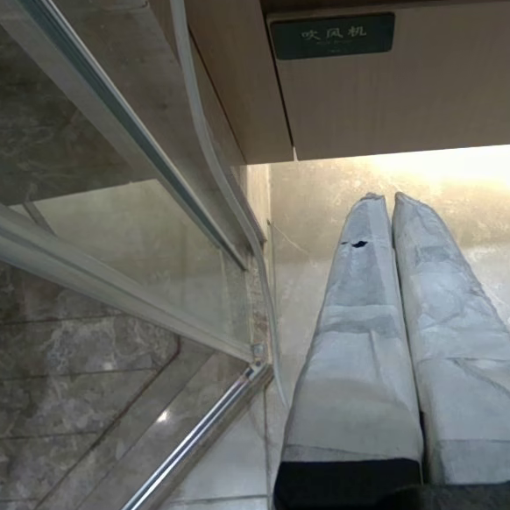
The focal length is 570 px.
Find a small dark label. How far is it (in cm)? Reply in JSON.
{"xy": [331, 35], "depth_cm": 46.1}
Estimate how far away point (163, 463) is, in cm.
80.1
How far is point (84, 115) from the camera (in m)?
0.313
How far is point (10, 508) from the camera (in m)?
0.790
